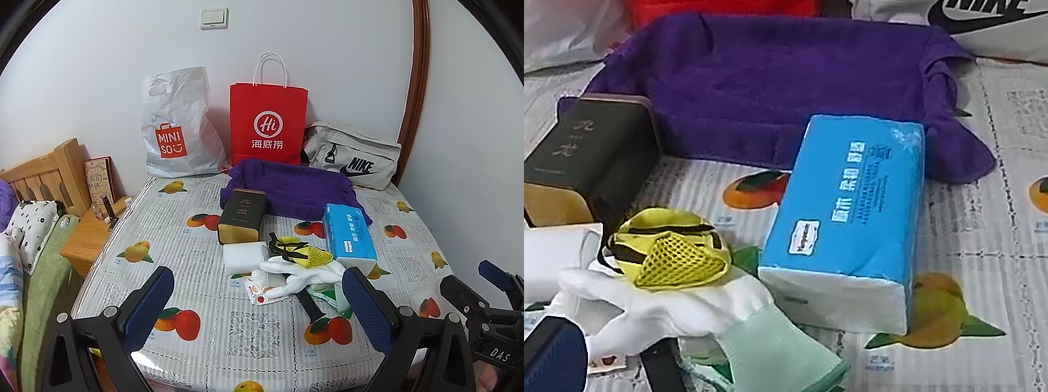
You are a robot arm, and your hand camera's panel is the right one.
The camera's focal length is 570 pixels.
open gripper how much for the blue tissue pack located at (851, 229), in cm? 8.9 centimeters.
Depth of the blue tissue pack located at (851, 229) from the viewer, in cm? 34.2 centimeters.
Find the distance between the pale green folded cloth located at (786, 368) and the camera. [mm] 296 millimeters.
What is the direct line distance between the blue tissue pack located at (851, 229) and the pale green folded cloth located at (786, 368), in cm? 9.3 centimeters.
